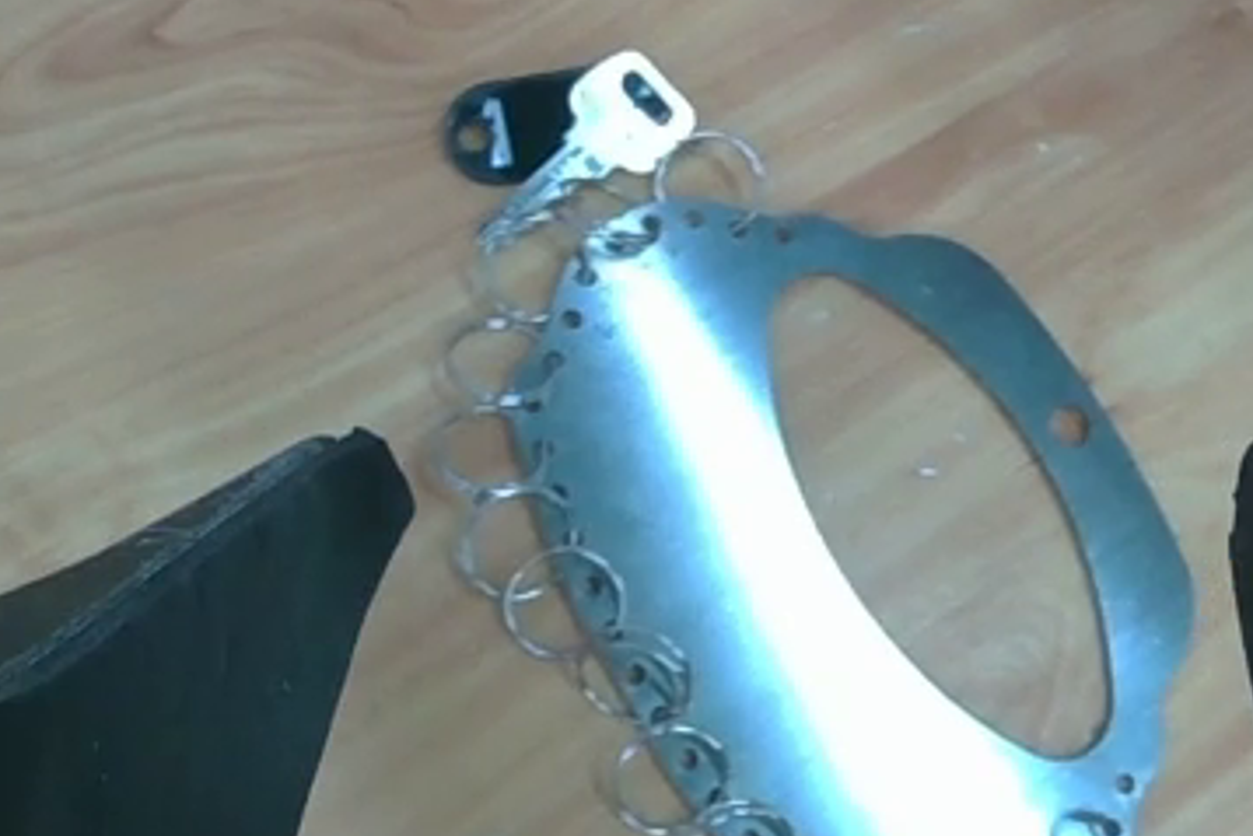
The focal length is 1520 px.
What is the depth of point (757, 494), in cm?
31.0
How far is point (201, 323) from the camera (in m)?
0.299
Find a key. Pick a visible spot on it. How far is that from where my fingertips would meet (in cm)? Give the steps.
Where the fingertips would meet: pixel (793, 472), depth ≈ 14.9 cm
Key: pixel (631, 113), depth ≈ 32.9 cm
Forward = object depth − fingertip depth = 32.9 − 14.9 = 18.0 cm
Right of the fingertips ≈ -3.7 cm
Down from the fingertips ≈ -5.7 cm
Distance = √(forward² + right² + down²) = √(18.0² + (-3.7)² + (-5.7)²) = 19.2 cm
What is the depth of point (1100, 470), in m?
0.327
